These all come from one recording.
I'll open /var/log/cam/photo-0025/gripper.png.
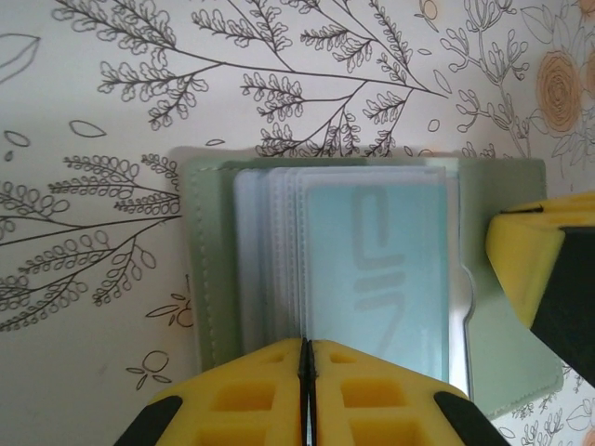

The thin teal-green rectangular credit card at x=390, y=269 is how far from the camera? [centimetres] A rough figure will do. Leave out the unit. 11
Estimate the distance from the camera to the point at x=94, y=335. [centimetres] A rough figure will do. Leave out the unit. 8
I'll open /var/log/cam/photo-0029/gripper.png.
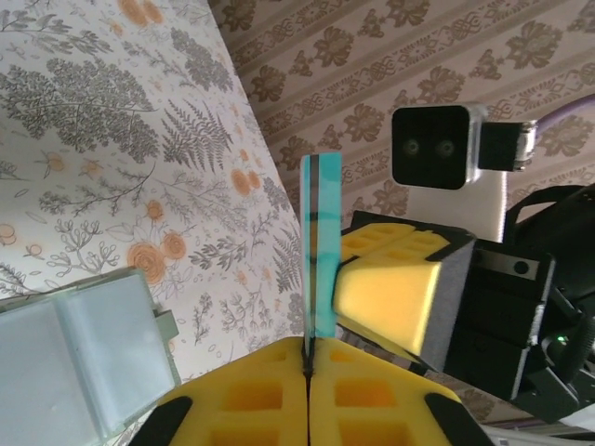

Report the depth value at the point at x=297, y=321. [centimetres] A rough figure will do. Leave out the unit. 52
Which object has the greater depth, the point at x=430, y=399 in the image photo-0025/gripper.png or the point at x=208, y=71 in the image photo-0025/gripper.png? point at x=208, y=71 in the image photo-0025/gripper.png
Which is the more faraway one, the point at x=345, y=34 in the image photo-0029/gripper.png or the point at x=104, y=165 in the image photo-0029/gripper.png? point at x=345, y=34 in the image photo-0029/gripper.png
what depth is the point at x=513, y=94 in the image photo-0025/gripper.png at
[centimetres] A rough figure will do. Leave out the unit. 16
